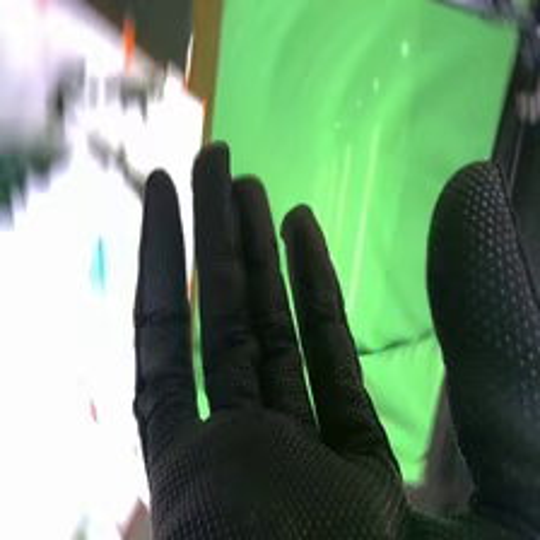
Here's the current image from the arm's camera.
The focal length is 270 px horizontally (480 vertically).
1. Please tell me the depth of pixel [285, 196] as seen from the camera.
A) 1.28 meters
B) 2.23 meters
A)
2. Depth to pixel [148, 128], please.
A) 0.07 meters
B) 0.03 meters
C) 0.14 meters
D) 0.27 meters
D)
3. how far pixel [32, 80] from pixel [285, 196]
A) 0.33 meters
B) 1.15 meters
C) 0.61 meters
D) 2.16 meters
B)
